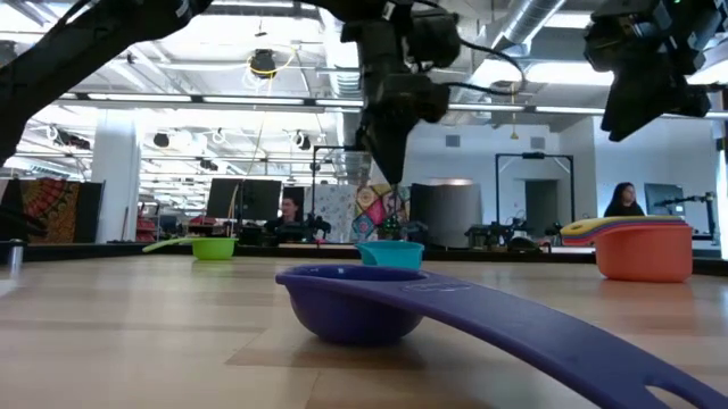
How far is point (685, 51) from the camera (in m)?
0.36
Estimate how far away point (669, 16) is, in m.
0.32
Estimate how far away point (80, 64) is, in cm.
40.5
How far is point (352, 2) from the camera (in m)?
0.47
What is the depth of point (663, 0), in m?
0.31
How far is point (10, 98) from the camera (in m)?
0.38
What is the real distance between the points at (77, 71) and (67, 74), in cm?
1.1
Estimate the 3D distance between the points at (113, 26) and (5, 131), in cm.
15.5
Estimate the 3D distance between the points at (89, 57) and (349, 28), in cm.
29.8
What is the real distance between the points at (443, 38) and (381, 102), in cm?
15.7
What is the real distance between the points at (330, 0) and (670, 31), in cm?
36.5
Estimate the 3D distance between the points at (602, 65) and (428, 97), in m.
0.23
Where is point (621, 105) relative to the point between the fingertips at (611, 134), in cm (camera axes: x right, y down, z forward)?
-0.3, -2.6, -2.0
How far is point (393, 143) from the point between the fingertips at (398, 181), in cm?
4.7
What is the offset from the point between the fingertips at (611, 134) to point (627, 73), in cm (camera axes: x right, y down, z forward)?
0.5, -6.0, -1.6
